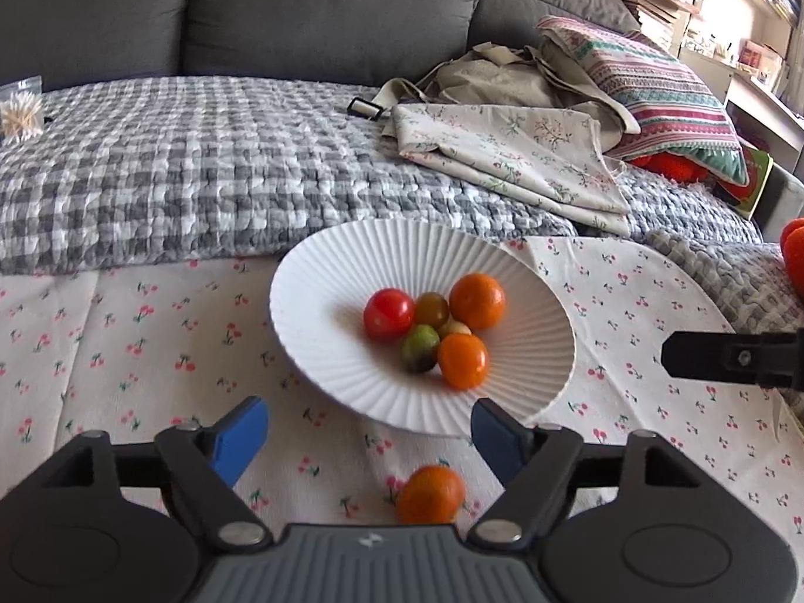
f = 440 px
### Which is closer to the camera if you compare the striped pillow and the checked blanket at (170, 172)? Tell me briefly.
Should be the checked blanket.

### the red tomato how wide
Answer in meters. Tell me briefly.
Around 0.035 m, I'd say.

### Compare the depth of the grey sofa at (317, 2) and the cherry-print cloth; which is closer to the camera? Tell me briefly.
That's the cherry-print cloth.

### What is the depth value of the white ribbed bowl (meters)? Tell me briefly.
The depth is 0.271 m.

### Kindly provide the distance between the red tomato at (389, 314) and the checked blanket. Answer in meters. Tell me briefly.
~0.242 m

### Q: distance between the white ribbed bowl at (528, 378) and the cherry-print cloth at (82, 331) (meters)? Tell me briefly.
Just about 0.324 m.

